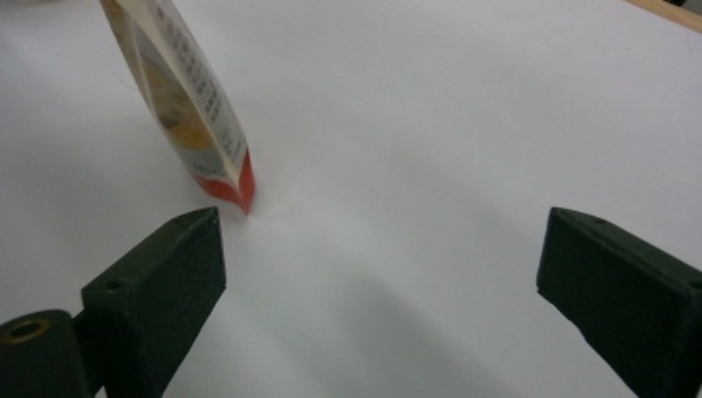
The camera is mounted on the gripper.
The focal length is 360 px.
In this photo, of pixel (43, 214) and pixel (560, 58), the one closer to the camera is pixel (43, 214).
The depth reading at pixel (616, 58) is 260 millimetres.
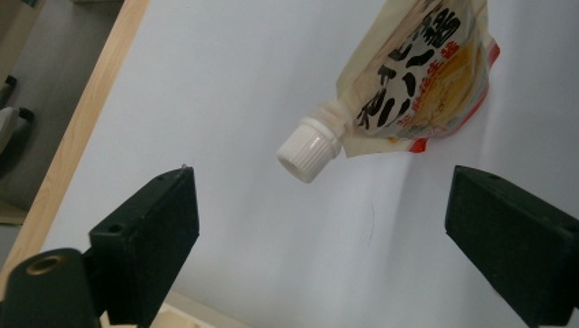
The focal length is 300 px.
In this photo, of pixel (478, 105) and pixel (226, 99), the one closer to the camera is pixel (478, 105).
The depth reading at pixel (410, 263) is 211 millimetres.
